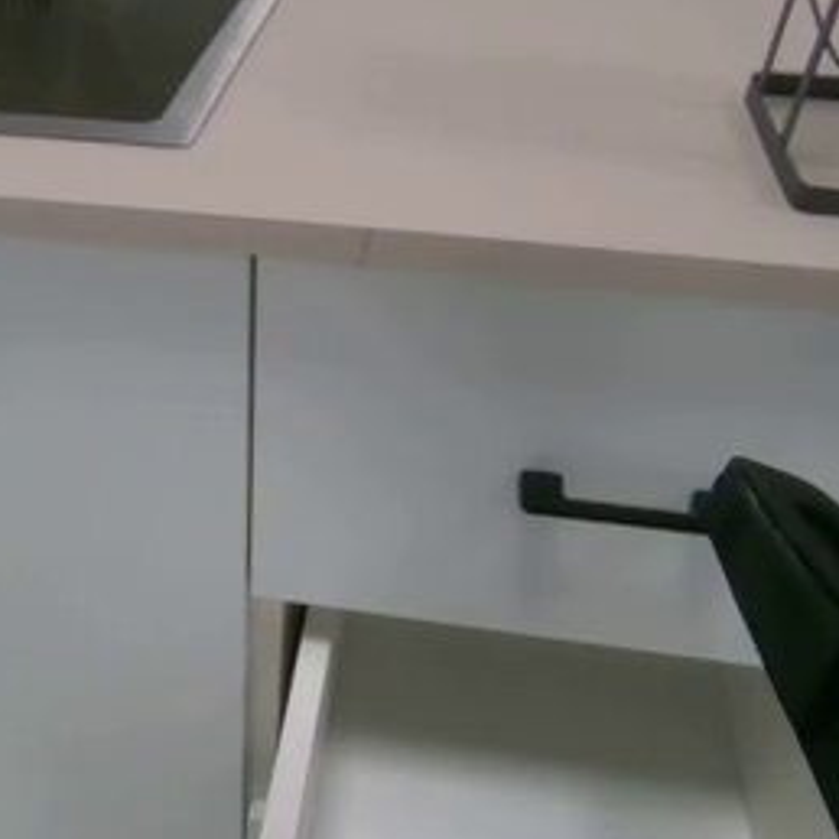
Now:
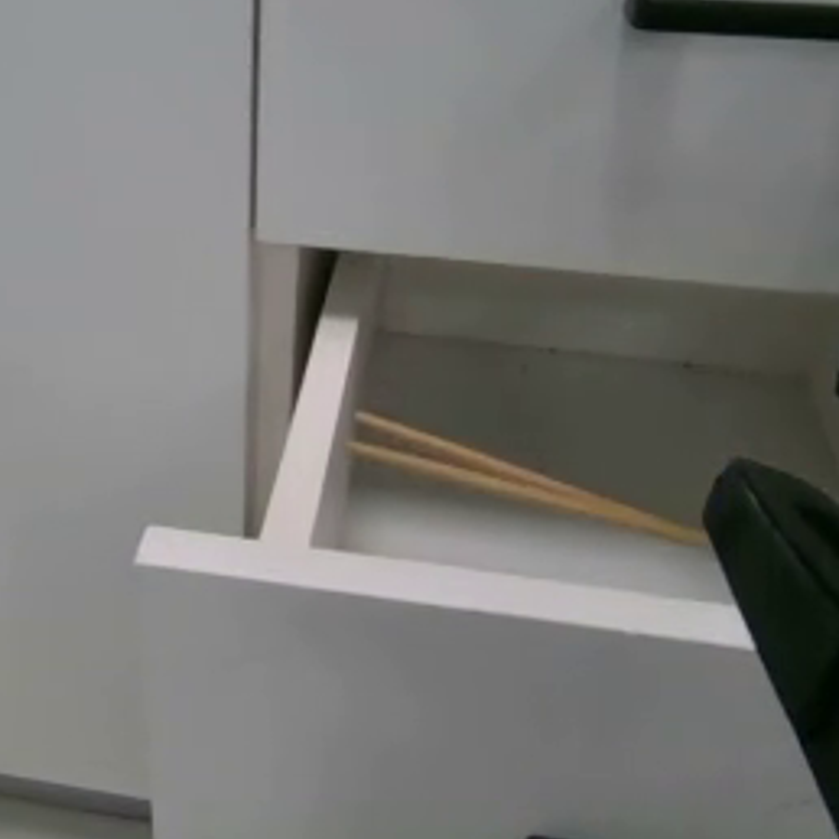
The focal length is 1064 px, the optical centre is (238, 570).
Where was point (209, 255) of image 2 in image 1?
[216, 607]
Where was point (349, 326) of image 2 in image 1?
[324, 648]
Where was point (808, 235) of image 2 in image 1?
[664, 626]
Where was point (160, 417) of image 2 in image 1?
[177, 702]
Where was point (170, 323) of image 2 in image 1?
[186, 645]
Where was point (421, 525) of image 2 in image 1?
[384, 765]
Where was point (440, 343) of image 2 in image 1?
hidden
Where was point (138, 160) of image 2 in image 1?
[163, 548]
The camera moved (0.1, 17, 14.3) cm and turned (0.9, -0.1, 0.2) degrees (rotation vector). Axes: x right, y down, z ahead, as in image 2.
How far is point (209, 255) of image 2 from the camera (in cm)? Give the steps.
In image 1: (216, 607)
Lens distortion: small
With the camera's turn undone = (216, 607) rotated by (-0.9, 0.1, -0.2) degrees = (218, 624)
Parallax in y = 624 - 255 = 369 px
Pixels from centre = 624 - 570 = 54 px
Depth = (focal length * move down - pixels from centre * move ahead) / parallax = (1064 * 17 - 54 * 14.3) / 369 = (18088 - 772.2) / 369 = 17315.8 / 369 = 46.9 cm
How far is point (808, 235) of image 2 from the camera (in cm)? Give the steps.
In image 1: (664, 626)
Lens distortion: small
With the camera's turn undone = (664, 626) rotated by (-0.9, 0.1, -0.2) degrees = (667, 641)
Parallax in y = 641 - 235 = 406 px
Pixels from centre = 641 - 570 = 71 px
Depth = (focal length * move down - pixels from centre * move ahead) / parallax = (1064 * 17 - 71 * 14.3) / 406 = (18088 - 1015.3) / 406 = 17072.7 / 406 = 42.1 cm
